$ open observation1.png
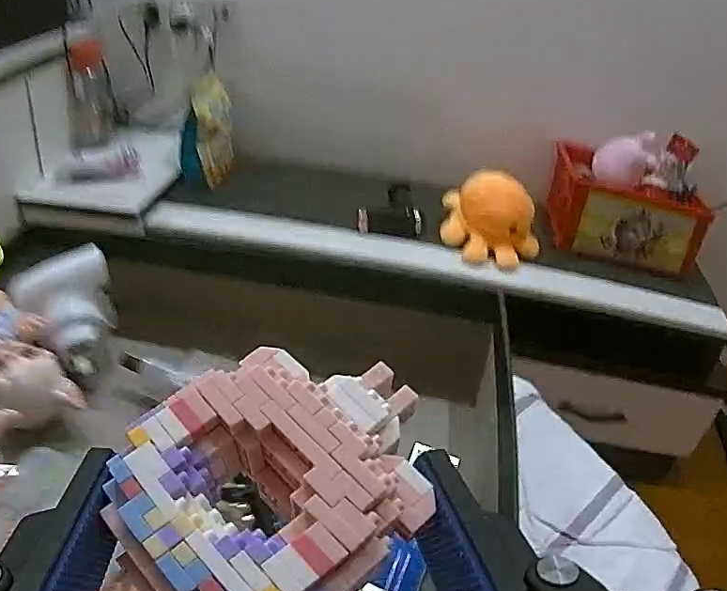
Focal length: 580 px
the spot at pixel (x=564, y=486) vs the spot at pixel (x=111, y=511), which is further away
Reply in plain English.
I'd go with the spot at pixel (x=564, y=486).
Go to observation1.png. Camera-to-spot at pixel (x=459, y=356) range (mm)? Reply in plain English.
299 millimeters, roughly.
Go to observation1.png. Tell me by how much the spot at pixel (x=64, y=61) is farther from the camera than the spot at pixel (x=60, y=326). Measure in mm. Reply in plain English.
Around 834 millimeters deeper.
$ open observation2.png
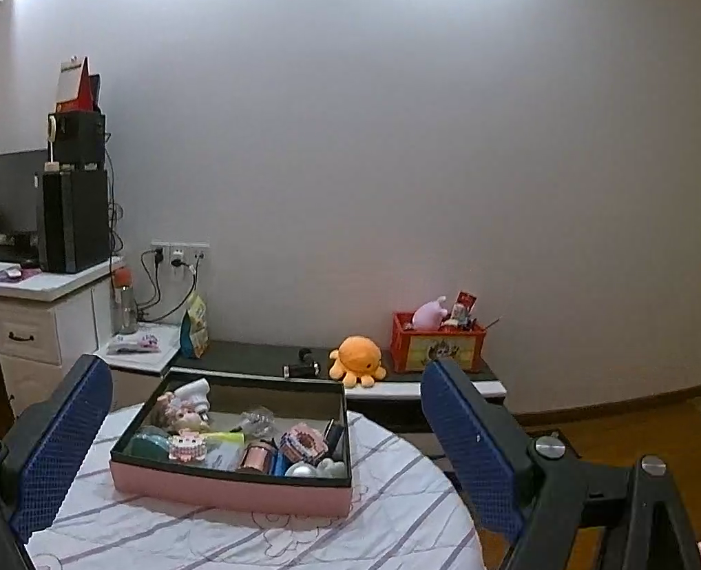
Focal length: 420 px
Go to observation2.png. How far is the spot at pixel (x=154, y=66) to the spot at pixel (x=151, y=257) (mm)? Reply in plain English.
776 millimeters
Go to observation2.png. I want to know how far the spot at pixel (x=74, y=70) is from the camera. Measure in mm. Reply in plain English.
That's 1134 millimeters.
